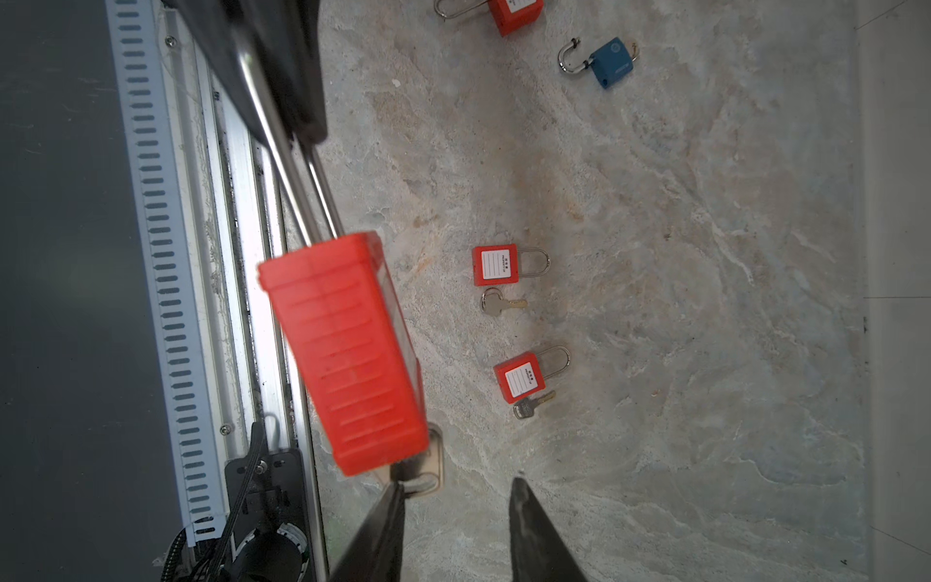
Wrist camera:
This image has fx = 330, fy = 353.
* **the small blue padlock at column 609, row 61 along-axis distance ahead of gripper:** 37.4 centimetres
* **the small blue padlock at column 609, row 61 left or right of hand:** Right
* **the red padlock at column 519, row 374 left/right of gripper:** Right
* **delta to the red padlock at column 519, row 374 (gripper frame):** 8.0 centimetres right / 12.8 centimetres down / 22.7 centimetres forward
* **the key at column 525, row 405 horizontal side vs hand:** Right
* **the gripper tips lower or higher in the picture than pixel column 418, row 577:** Higher
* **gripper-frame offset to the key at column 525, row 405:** 9.2 centimetres right / 17.0 centimetres down / 22.9 centimetres forward
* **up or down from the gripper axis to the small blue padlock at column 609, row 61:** Up
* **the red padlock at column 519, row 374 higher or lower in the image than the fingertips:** Higher
